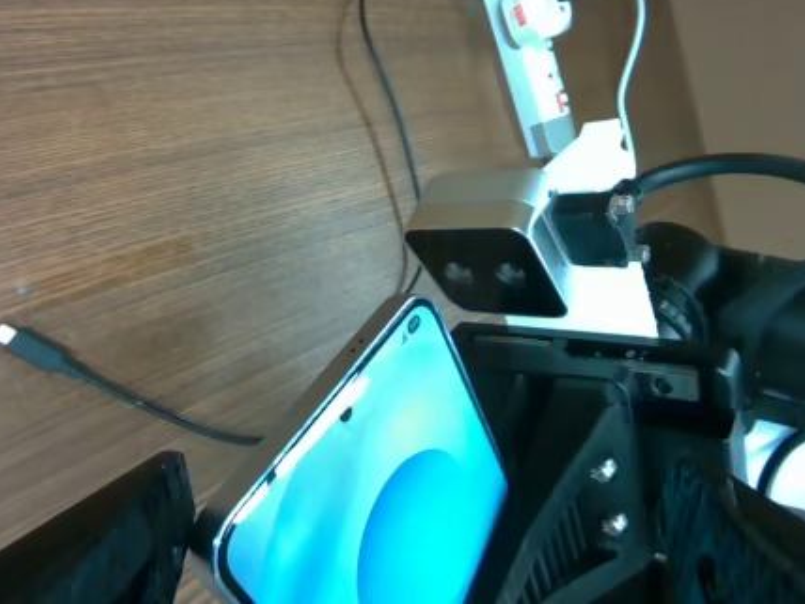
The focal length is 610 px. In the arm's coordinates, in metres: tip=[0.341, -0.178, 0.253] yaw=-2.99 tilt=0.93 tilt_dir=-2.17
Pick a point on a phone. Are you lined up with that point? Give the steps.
Phone: at (354, 522)
Where the gripper would land if it went straight down: (340, 464)
Error right in the image ≈ 0.005 m
Error up in the image ≈ -0.012 m
Image right, in the arm's axes = (cos(yaw), sin(yaw)) = (cos(-2.99), sin(-2.99)) = (-0.989, -0.151)
Image up, in the arm's axes = (-sin(yaw), cos(yaw)) = (0.151, -0.989)
Move = error right × image right + error up × image up = 0.005 × (-0.989, -0.151) + (-0.012) × (0.151, -0.989) = (-0.007, 0.011) m
Target = tip + move = (0.341, -0.178) + (-0.007, 0.011) = (0.334, -0.167) m
Length of the move = √((-0.007)² + 0.011²) = 0.013 m
Lined up (within 0.02 m)? 0.013 < 0.02, so yes
